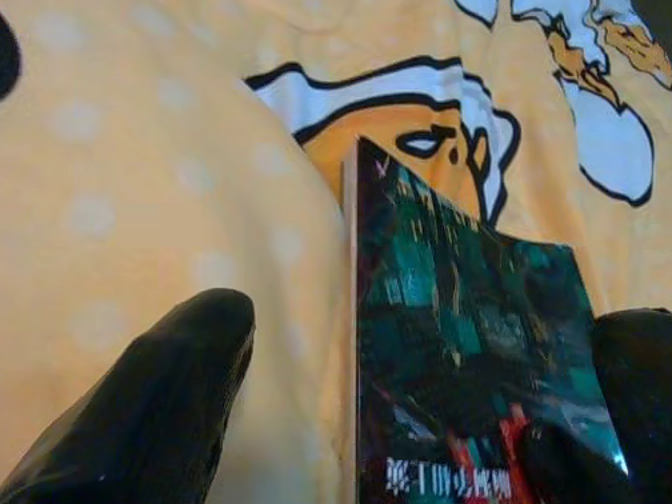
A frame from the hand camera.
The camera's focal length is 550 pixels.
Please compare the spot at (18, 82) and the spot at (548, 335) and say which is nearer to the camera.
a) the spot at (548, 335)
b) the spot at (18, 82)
b)
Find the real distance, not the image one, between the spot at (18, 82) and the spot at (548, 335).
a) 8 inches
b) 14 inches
a)
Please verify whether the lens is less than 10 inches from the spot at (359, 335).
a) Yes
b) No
a)
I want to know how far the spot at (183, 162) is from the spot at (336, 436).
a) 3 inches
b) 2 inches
a)
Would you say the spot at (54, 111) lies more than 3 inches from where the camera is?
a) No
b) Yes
b)
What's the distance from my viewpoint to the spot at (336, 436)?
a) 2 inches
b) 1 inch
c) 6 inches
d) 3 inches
c)
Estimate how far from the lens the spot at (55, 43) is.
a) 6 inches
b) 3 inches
a)
